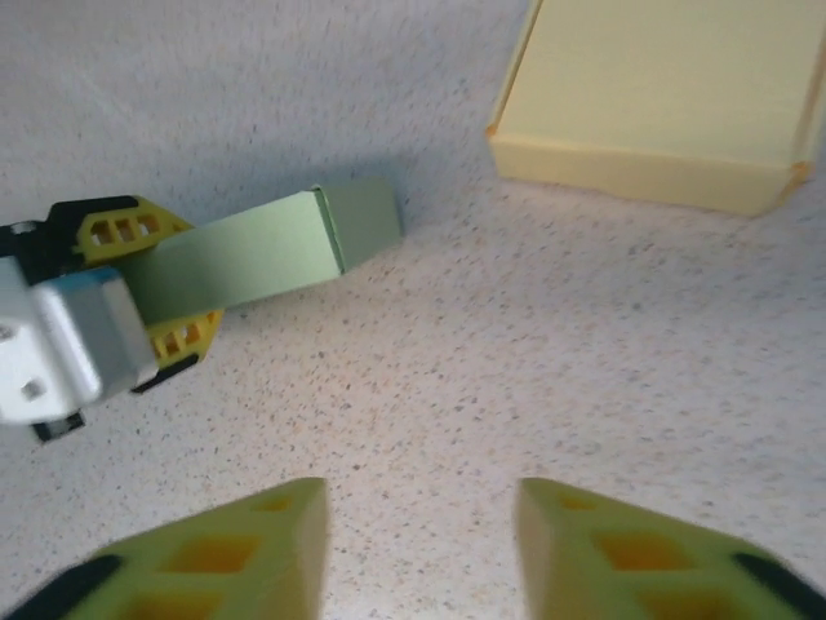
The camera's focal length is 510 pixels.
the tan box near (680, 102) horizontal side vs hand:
right
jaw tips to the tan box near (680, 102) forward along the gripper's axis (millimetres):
198
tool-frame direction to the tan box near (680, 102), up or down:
up
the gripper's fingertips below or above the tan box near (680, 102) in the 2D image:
below
